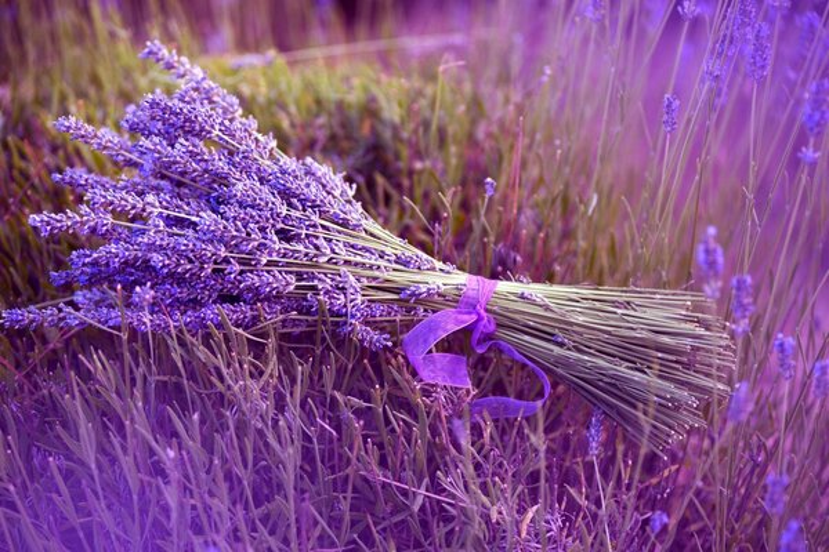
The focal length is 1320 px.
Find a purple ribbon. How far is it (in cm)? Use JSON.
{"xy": [480, 342], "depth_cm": 81.1}
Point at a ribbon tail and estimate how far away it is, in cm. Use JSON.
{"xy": [503, 400], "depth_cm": 78.0}
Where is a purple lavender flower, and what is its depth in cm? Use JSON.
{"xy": [710, 262], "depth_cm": 65.6}
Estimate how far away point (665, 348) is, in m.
0.79
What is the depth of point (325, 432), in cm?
77.1
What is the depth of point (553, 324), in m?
0.80
